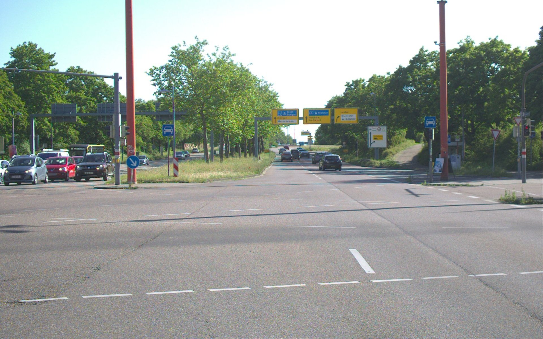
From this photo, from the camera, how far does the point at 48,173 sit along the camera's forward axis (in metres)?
52.0

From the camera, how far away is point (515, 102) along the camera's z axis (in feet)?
243

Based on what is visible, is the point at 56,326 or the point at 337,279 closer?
the point at 56,326

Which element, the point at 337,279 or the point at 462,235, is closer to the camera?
the point at 337,279

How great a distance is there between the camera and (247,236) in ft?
58.6

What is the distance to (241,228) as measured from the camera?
19786 millimetres

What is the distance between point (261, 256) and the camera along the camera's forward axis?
47.8 ft

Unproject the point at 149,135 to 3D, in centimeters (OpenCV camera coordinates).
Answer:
(-541, -136, 4353)

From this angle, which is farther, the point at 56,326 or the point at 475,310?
the point at 475,310

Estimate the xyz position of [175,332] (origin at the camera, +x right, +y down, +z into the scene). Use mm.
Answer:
(-821, 1453, 8479)

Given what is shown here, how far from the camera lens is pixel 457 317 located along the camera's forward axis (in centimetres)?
944

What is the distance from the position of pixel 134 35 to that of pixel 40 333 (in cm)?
4054

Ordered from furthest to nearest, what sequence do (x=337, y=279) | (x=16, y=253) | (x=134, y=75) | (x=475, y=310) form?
(x=134, y=75), (x=16, y=253), (x=337, y=279), (x=475, y=310)

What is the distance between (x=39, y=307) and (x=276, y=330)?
275cm

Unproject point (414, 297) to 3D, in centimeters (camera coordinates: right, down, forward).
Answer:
(161, 145, 1076)

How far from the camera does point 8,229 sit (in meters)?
19.6

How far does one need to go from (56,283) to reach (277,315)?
3405mm

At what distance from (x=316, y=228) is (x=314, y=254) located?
5.18 meters

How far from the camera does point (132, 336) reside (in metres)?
8.38

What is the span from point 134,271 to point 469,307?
187 inches

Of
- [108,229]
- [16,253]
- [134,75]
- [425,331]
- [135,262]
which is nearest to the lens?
[425,331]

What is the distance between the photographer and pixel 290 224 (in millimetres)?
20677

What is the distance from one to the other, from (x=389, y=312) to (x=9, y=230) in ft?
37.2
